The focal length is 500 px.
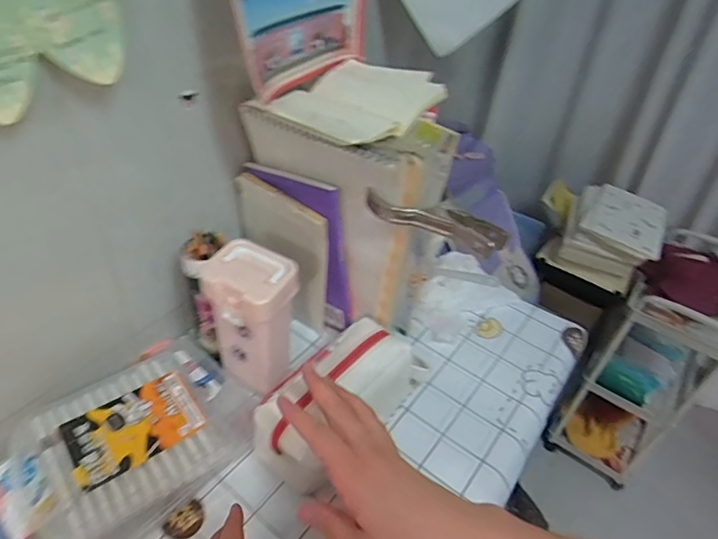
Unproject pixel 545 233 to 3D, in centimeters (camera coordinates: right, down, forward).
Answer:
(49.3, -9.4, 135.0)

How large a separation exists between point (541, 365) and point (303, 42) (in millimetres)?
495

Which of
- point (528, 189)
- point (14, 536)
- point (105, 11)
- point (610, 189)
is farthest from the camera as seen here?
point (528, 189)

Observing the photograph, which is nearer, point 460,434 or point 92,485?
point 92,485

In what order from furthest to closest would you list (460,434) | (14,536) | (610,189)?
(610,189), (460,434), (14,536)

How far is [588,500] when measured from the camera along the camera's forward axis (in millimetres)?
1488

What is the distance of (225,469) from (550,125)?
4.602 feet

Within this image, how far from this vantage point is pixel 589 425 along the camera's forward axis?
145.1 centimetres

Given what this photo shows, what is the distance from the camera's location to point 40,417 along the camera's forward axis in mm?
475

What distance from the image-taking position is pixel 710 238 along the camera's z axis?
132.4 cm

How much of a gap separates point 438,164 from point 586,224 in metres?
0.715

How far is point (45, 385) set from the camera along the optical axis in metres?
0.494

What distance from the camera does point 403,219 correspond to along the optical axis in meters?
0.506

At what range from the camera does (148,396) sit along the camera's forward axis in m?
0.509

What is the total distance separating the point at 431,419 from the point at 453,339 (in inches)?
5.33

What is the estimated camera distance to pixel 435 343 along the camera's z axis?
68.0cm

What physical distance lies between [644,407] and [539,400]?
775 mm

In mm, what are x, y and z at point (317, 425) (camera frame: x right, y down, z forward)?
(-34, 124, 398)

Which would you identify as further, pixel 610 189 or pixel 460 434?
pixel 610 189

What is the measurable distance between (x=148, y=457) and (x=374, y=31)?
23.55 inches

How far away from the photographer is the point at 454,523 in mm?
356

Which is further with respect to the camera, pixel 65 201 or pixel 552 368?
pixel 552 368

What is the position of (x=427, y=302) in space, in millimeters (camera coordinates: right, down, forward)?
(99, 48, 733)
